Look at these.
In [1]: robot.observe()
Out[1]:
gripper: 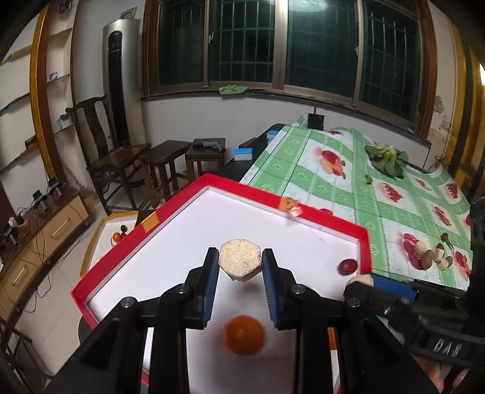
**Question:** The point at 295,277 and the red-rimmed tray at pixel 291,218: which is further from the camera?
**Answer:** the red-rimmed tray at pixel 291,218

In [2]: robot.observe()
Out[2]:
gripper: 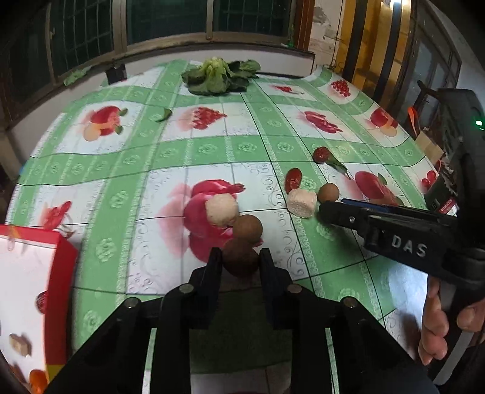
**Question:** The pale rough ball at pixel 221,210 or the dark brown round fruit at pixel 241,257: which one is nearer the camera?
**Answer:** the dark brown round fruit

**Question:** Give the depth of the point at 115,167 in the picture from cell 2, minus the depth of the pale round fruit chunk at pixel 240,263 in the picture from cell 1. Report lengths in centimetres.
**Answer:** 7.9 cm

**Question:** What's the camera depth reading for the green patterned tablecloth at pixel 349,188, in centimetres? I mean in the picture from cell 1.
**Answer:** 36.4 cm

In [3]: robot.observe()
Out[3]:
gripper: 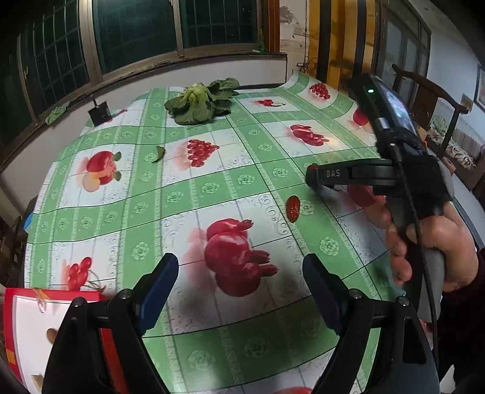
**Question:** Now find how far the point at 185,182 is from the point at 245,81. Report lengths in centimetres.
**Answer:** 123.7 cm

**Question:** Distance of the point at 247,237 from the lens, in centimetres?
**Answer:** 19.4 cm

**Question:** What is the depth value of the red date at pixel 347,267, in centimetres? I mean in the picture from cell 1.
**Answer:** 18.3 cm

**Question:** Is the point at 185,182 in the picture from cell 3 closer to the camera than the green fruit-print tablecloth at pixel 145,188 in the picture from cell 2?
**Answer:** no

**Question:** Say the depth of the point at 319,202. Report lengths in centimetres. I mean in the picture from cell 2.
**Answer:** 17.6 cm

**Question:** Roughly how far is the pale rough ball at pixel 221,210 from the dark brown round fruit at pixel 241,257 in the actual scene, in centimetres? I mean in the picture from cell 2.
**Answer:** 4.5 cm

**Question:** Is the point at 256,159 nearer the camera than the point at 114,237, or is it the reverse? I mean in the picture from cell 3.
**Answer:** the point at 114,237

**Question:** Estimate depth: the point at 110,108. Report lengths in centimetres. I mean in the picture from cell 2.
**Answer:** 24.8 cm

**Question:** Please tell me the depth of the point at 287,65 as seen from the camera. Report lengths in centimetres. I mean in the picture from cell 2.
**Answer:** 105.3 cm

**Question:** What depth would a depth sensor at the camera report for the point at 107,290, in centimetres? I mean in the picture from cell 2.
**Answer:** 10.8 cm

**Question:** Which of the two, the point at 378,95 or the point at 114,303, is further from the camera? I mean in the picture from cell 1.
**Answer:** the point at 378,95

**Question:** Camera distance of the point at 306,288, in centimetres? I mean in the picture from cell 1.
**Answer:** 7.7 cm

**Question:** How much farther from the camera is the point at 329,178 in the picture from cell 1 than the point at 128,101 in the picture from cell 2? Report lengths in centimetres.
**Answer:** 10.0 cm

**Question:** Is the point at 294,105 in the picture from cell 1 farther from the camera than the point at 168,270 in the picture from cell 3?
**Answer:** yes

